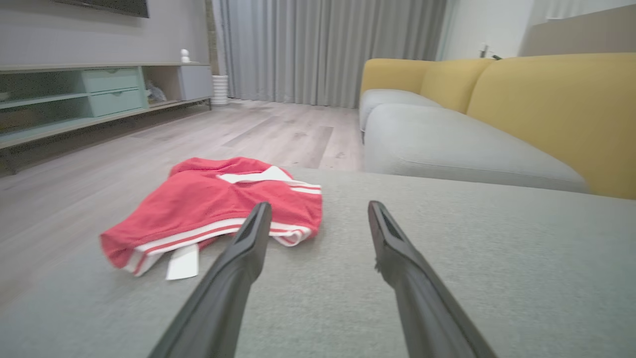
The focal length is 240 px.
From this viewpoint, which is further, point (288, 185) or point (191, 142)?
point (191, 142)

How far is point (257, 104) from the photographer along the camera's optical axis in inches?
132.54

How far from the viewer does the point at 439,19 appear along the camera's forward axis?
9.789 feet

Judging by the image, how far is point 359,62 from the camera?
3318 millimetres

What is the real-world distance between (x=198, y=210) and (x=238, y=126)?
216.2 cm

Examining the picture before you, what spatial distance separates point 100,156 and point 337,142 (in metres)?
1.564

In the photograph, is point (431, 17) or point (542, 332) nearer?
point (542, 332)

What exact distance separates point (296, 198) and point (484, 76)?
1.608 meters

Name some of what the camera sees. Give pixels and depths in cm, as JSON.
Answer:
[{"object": "yellow backrest", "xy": [546, 110], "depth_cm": 85.9}]

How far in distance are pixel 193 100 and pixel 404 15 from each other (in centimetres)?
276.4

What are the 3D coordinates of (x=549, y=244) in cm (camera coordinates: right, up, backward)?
(26.5, -6.2, -26.8)

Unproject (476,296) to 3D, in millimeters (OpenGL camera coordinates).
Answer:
(137, -92, -206)

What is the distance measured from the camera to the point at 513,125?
1.035m

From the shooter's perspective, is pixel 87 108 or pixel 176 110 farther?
pixel 176 110

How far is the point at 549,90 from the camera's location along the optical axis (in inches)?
33.79

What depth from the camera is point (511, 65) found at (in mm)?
1150

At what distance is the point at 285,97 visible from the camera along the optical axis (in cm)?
364.5

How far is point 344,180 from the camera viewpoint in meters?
0.410
